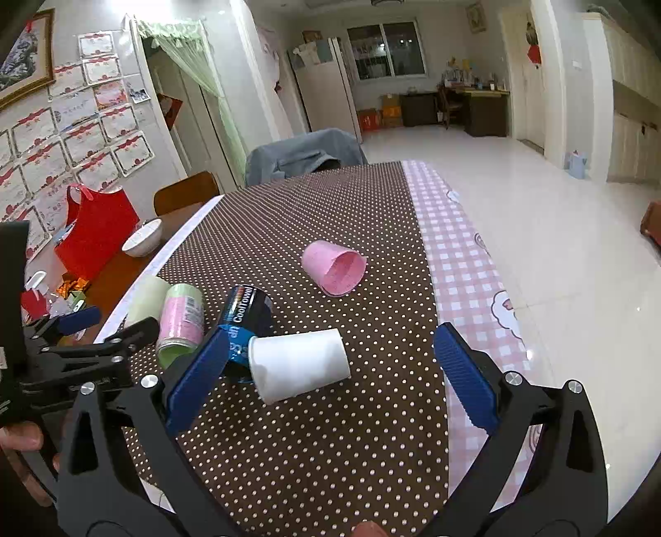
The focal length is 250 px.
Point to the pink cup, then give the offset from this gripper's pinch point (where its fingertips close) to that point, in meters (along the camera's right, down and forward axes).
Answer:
(334,269), offset (0.003, -0.018, 0.199)

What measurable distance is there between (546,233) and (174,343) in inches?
76.81

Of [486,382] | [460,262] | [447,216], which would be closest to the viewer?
[486,382]

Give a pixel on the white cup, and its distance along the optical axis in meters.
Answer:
(298, 364), 0.214 meters

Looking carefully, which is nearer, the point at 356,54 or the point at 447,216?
the point at 447,216

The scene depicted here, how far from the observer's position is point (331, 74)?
2.985 metres

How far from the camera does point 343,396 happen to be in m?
0.230

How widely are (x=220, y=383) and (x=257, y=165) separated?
933 millimetres

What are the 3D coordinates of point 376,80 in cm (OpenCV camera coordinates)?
(85.9, -327.0, 394.4)

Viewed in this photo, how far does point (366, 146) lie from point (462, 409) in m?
3.768

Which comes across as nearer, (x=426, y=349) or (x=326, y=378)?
(x=326, y=378)

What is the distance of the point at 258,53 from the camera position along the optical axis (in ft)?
5.961

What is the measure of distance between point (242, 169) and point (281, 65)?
5.125 feet

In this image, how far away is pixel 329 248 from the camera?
33.5 centimetres

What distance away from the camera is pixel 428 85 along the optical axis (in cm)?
378.7

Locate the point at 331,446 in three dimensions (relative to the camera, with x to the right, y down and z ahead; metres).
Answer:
(0.000, 0.179, 0.188)

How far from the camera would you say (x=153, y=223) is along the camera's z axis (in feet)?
2.307

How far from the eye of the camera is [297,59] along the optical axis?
112.94 inches

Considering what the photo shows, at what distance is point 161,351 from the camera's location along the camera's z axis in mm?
246
